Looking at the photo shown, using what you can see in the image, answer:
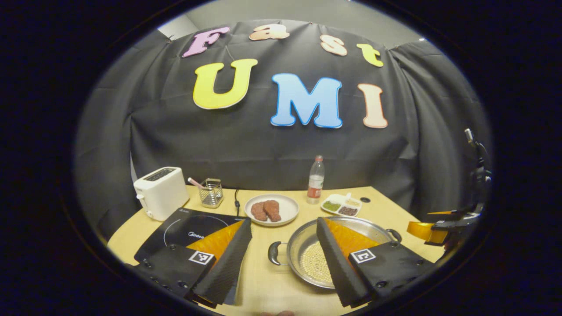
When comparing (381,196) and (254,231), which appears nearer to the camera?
(254,231)

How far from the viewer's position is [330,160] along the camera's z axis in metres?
0.68

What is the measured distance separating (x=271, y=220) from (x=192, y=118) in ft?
2.13

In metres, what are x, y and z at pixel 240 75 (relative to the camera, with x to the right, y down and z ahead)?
(-0.196, -0.473, 0.545)

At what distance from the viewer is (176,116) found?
55.6 centimetres

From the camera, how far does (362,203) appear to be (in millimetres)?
544

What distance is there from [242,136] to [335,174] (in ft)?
1.69

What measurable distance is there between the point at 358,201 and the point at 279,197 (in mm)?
364

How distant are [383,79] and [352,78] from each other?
255mm

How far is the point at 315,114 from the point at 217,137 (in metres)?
0.49

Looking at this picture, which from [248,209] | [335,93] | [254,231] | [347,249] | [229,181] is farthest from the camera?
[229,181]

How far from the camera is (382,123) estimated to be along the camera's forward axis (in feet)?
2.01

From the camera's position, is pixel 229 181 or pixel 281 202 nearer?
pixel 281 202

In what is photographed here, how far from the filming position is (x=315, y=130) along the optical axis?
25.14 inches

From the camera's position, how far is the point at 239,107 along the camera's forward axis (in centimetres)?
59.5

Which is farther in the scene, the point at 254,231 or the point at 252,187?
the point at 252,187

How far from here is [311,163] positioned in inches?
27.12

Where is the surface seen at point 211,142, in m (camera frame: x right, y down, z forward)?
(-0.344, -0.100, 0.632)

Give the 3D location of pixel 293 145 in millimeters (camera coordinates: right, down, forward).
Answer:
(57, -84, 664)

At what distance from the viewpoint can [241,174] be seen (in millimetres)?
693

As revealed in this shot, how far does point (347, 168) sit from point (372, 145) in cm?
20.9

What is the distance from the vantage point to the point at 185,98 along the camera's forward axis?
0.54 meters

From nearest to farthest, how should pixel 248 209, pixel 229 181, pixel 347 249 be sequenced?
pixel 347 249 < pixel 248 209 < pixel 229 181
